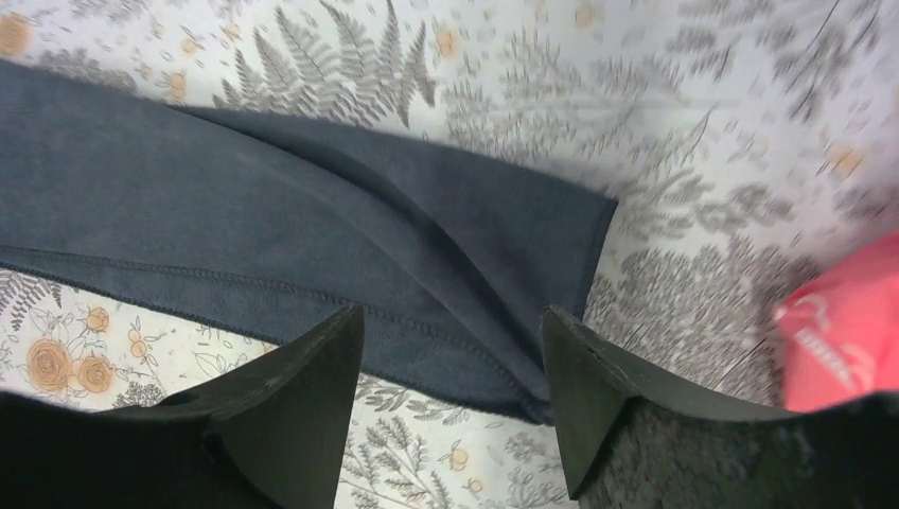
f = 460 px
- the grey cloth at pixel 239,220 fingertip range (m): 0.206
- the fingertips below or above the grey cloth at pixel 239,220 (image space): below
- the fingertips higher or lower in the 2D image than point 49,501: higher
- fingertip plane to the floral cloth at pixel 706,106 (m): 0.135
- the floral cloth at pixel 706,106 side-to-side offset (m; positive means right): +0.134
